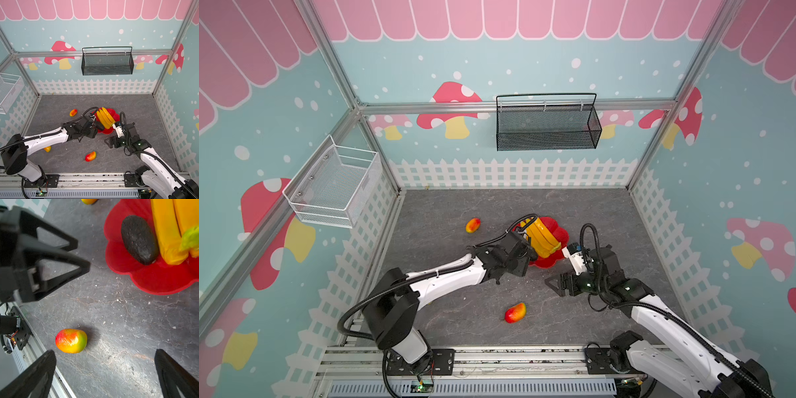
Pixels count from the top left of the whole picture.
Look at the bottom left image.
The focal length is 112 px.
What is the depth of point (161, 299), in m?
0.197
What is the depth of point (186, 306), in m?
0.176
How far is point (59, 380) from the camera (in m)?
0.275
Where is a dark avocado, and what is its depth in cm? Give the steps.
Position in the image: (139, 239)
Opposite edges: (124, 218), (154, 262)
Span in pixels = sqrt((154 - 124)^2 + (262 - 218)^2) = 53 px
Actual span: about 9.3 cm
Distance from the camera = focal length * actual span / span in pixels = 112 * 9.3 / 53 = 19.7 cm
